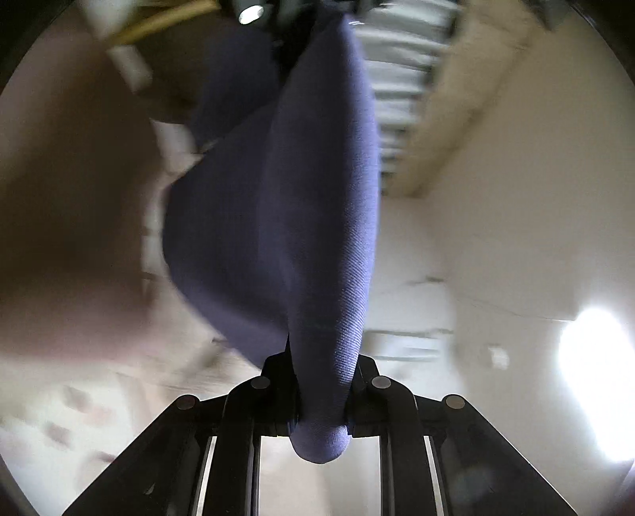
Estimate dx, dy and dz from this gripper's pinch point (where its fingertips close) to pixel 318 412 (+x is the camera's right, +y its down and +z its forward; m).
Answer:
(-0.002, 0.018, -0.047)

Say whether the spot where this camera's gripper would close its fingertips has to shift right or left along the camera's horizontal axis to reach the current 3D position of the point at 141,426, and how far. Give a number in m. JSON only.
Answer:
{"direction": "left", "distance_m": 0.248}

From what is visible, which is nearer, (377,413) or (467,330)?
(377,413)

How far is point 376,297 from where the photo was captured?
1035 millimetres

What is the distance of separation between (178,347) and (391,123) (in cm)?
88.3

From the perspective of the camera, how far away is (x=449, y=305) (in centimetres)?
105.0

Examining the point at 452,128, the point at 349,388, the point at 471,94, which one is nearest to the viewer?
the point at 349,388

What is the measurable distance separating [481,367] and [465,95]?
1167 millimetres

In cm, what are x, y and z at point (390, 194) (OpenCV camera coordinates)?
(36.1, -38.9, 116.2)

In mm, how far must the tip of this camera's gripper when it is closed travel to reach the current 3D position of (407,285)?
1011

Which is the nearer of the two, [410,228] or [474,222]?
[474,222]

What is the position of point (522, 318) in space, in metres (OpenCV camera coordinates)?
(0.785, 0.181, 0.689)

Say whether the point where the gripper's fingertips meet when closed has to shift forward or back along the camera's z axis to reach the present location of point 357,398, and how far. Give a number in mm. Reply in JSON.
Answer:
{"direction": "back", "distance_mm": 53}

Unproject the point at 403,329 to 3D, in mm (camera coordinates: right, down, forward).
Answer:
(369, 255, 1011)

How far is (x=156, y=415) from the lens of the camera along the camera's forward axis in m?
0.26

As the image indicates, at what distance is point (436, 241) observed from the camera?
1.12 m

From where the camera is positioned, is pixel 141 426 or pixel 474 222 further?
pixel 474 222

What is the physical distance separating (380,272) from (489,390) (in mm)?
816

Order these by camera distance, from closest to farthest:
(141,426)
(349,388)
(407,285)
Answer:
(349,388), (141,426), (407,285)

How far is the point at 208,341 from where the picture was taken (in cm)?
37.9

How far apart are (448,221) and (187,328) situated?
1.15 metres

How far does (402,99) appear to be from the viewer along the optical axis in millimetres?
602

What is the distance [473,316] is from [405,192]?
27.85 inches

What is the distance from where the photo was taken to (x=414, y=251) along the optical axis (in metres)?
1.10

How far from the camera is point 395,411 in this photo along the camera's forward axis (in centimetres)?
6.3

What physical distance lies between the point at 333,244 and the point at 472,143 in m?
1.04

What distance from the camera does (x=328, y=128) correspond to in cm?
6.9
